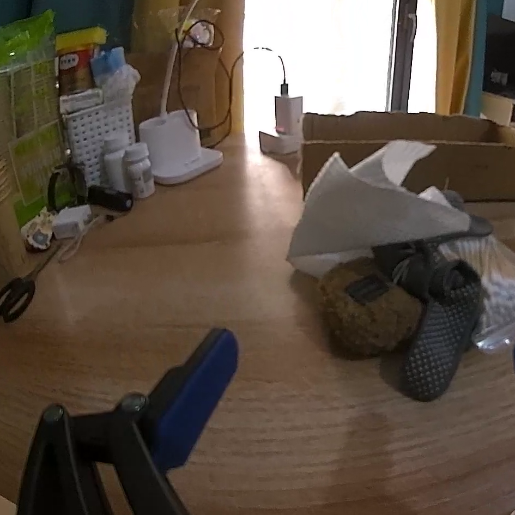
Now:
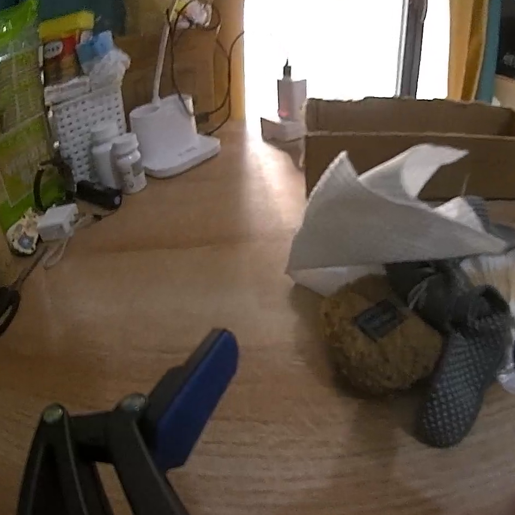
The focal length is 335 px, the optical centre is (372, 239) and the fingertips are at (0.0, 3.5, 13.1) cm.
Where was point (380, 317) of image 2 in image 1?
[368, 286]
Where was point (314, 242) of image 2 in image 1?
[311, 230]
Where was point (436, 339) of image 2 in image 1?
[417, 306]
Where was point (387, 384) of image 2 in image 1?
[375, 342]
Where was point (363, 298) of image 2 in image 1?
[353, 273]
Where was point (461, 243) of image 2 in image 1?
[435, 222]
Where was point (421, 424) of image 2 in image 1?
[406, 380]
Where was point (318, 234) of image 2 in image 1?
[315, 223]
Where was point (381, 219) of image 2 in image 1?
[368, 205]
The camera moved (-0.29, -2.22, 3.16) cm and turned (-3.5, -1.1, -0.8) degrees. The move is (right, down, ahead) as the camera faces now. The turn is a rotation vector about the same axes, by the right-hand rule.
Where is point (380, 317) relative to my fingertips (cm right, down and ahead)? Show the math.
In image 1: (368, 286)
Lens distortion: small
Without the rotation = (368, 286) rotated by (3.5, 1.1, 0.8) degrees = (374, 265)
Parallax in y = 265 - 317 = -52 px
Pixels from centre = 265 - 239 = 26 px
Depth = (focal length * move down - pixels from centre * move ahead) / parallax = (335 * (-2.22) - 26 * 3.16) / (-52) = (-743.7 - 82.16) / (-52) = -825.86 / (-52) = 15.9 cm
Right of the camera = (x - centre x) * depth / focal length = (380 - 372) * 15.9 / 335 = 0.4 cm
Down from the camera = (y - centre y) * depth / focal length = (317 - 239) * 15.9 / 335 = 3.7 cm
From the fingertips = (right, down, depth) - fingertips = (0.4, 3.7, 15.9) - (0.0, 3.5, 13.1) = (0.4, 0.2, 2.8) cm
Between the fingers? no
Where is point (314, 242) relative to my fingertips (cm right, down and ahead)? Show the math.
In image 1: (311, 230)
Lens distortion: small
Without the rotation = (311, 230) rotated by (3.5, 1.1, 0.8) degrees = (318, 209)
Parallax in y = 209 - 242 = -33 px
Pixels from centre = 209 - 239 = -30 px
Depth = (focal length * move down - pixels from centre * move ahead) / parallax = (335 * (-2.22) - (-30) * 3.16) / (-33) = (-743.7 - (-94.8)) / (-33) = -648.9 / (-33) = 19.7 cm
Right of the camera = (x - centre x) * depth / focal length = (314 - 372) * 19.7 / 335 = -3.4 cm
Down from the camera = (y - centre y) * depth / focal length = (242 - 239) * 19.7 / 335 = 0.2 cm
From the fingertips = (right, down, depth) - fingertips = (-3.4, 0.2, 19.7) - (0.0, 3.5, 13.1) = (-3.4, -3.3, 6.6) cm
Between the fingers? no
